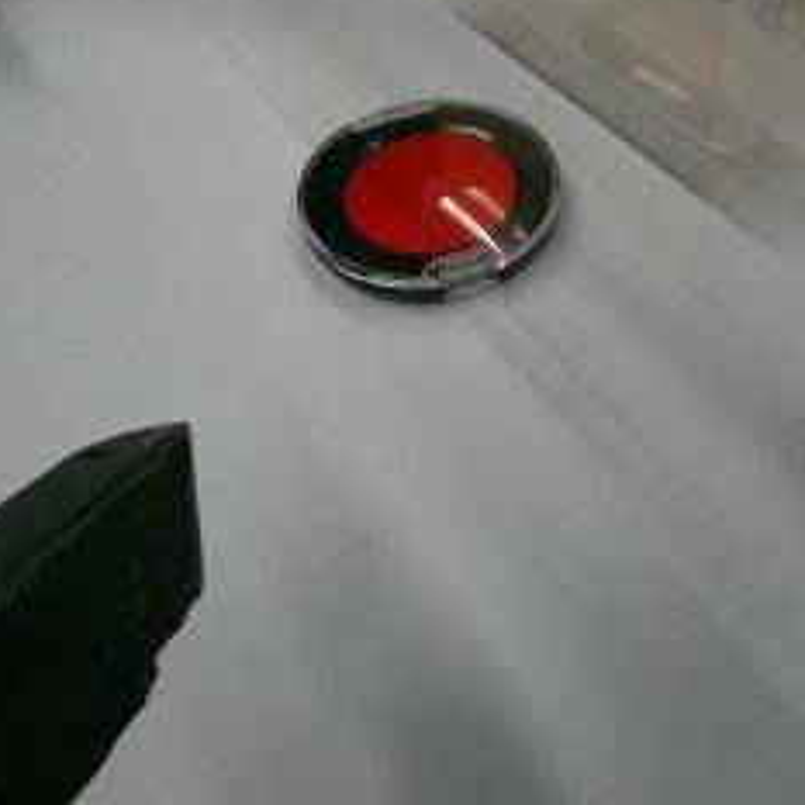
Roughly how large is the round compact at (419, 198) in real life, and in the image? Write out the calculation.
Real size ≈ 6.1 cm
Endpoints: (298, 198), (557, 198)
Apparent size = 557 - 298 = 259 px
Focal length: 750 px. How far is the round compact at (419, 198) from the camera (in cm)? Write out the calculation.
Depth = focal length · real size / apparent size = 750 · 6.1 / 259 = 17.7 cm
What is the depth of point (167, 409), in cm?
15.8
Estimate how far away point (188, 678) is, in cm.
12.8
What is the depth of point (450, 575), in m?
0.135
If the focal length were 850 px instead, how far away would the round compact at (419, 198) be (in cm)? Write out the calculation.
Depth = focal length · real size / apparent size = 850 · 6.1 / 259 = 20.0 cm
